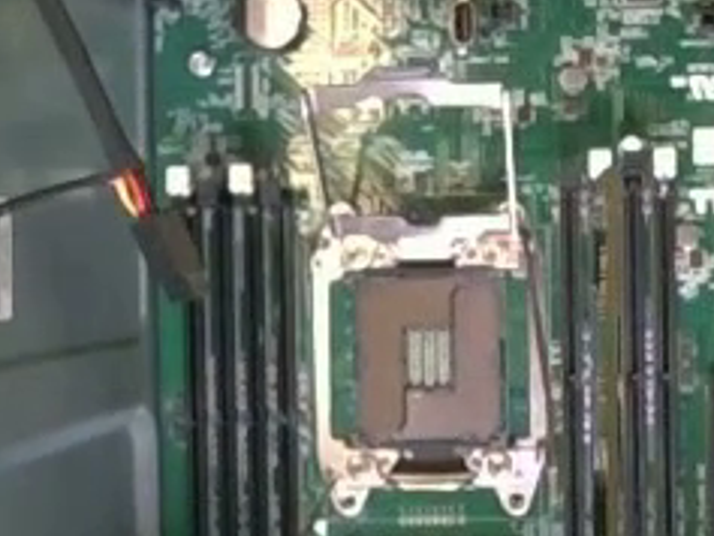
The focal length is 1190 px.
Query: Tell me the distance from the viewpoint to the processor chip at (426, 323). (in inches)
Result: The distance from the camera to the processor chip at (426, 323) is 15.7 in.
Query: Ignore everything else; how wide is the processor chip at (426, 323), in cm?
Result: To fit around the processor chip at (426, 323), the fingers should spread 4.8 cm.
